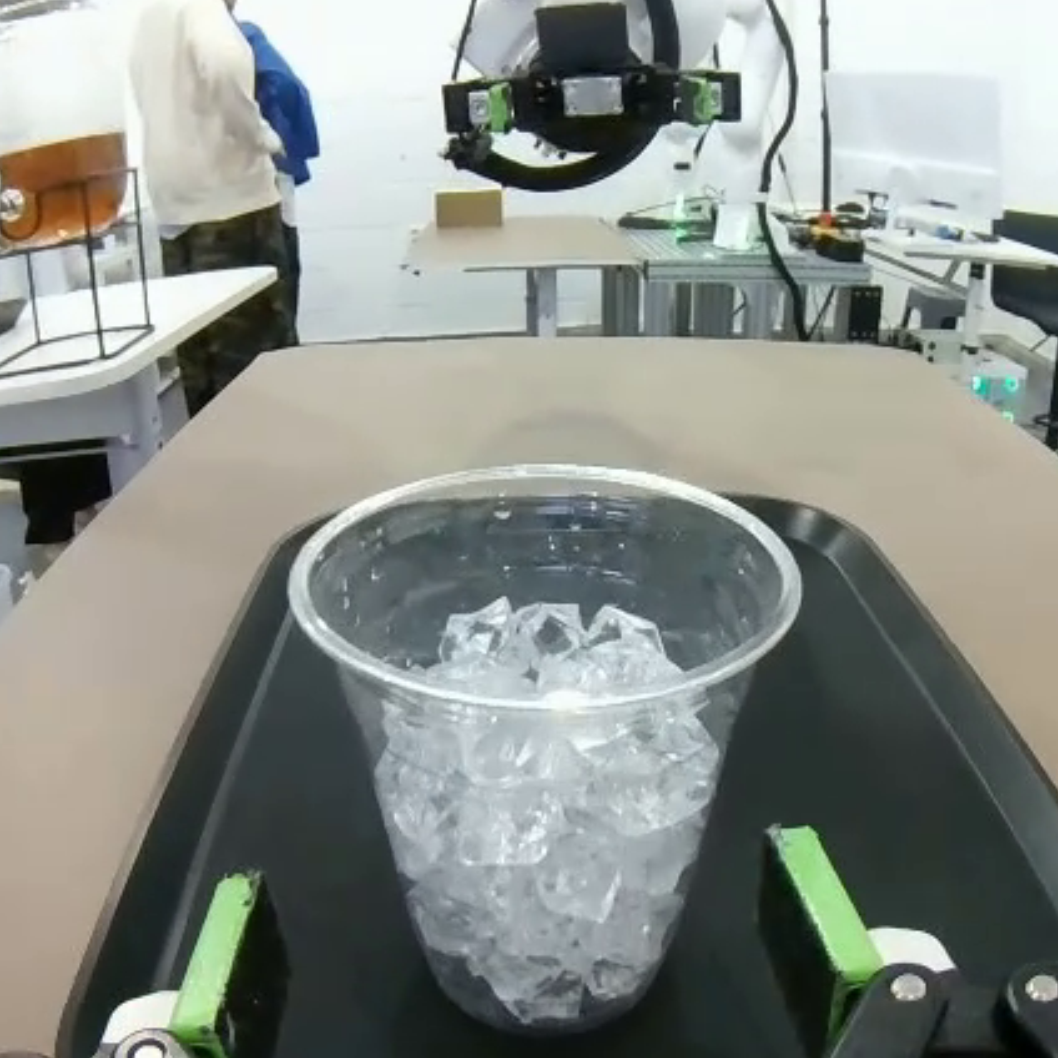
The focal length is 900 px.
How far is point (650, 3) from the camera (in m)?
0.497
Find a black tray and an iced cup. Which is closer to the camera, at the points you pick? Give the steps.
Black tray: pixel (869, 739), depth: about 28.6 cm
Iced cup: pixel (542, 632), depth: about 19.8 cm
Depths: 19.8 < 28.6
Answer: iced cup
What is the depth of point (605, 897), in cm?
16.7
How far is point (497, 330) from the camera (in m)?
4.088
